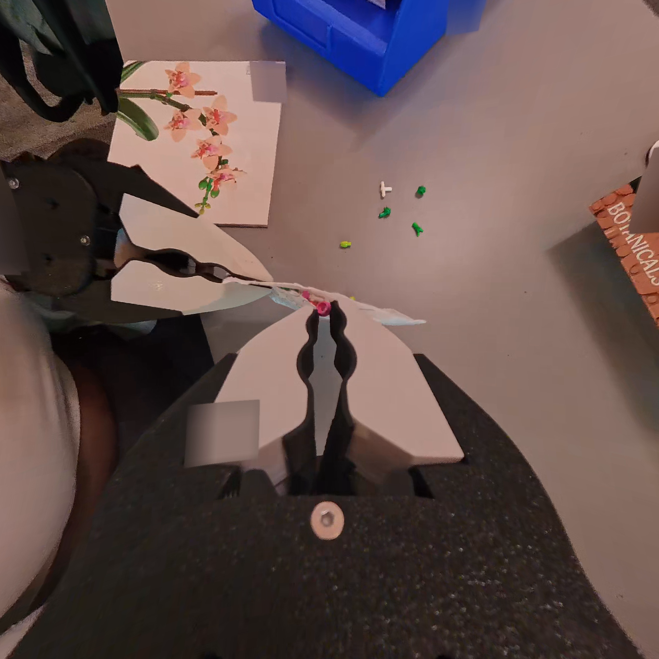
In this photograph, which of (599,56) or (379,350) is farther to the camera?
(599,56)

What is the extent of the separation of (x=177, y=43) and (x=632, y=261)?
0.49 m

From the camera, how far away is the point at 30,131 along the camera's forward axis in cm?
117.9

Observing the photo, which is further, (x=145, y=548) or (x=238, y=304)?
(x=238, y=304)

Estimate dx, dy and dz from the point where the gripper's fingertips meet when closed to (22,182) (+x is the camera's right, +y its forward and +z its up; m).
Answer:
(-0.161, 0.003, 0.067)

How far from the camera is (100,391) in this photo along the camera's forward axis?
272mm

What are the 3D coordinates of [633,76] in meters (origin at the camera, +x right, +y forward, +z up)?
(0.312, 0.285, 0.261)

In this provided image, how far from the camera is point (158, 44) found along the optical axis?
31.5 cm

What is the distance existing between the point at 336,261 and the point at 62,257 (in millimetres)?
185

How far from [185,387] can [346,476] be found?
0.688 ft

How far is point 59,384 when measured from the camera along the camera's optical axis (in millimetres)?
228

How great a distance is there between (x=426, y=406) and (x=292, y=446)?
0.04 metres

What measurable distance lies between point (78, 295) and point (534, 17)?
51.4cm

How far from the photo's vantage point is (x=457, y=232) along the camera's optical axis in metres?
0.26

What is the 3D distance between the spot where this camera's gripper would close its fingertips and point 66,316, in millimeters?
312

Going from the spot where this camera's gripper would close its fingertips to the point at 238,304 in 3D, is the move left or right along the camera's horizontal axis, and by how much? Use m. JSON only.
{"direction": "left", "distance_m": 0.057}

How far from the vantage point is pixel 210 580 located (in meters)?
0.04

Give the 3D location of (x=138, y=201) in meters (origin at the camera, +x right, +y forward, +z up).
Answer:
(-0.108, 0.156, 0.072)

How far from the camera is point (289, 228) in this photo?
262 mm

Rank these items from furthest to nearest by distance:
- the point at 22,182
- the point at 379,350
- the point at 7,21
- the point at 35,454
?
the point at 7,21
the point at 35,454
the point at 22,182
the point at 379,350

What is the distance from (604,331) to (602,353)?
19 millimetres

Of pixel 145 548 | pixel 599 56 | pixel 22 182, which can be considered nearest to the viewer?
pixel 145 548

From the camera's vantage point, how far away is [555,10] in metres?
0.31

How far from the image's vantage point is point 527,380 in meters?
0.23

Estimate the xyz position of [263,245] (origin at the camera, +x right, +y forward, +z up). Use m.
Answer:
(-0.062, 0.260, 0.079)

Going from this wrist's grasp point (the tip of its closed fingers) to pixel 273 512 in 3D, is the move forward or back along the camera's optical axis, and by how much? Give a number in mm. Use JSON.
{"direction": "back", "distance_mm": 93}

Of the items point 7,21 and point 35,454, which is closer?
point 35,454
